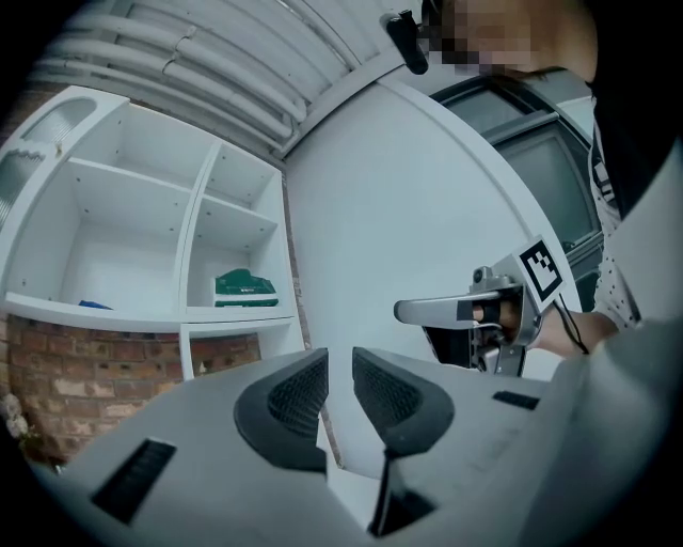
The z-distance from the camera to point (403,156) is 25.1 in.
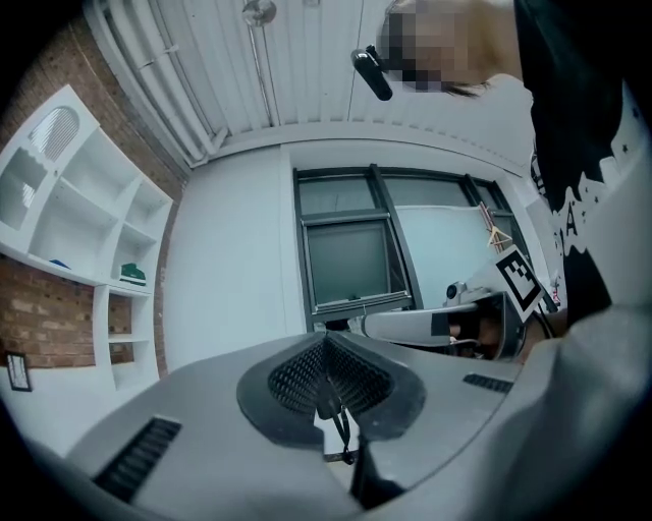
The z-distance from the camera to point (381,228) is 58.8 in.
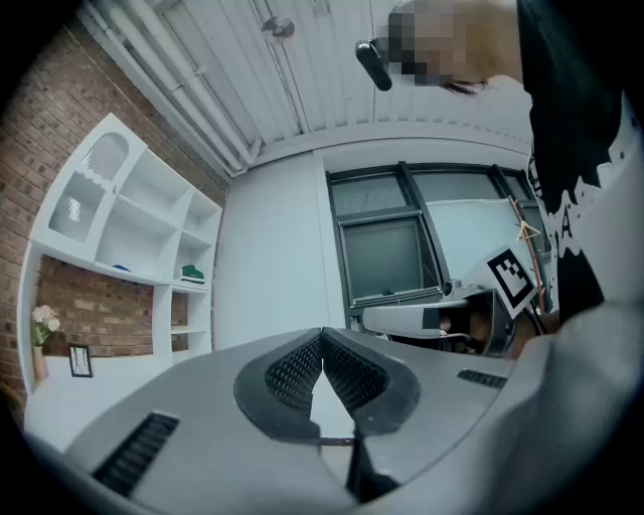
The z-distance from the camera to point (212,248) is 36.9 in.
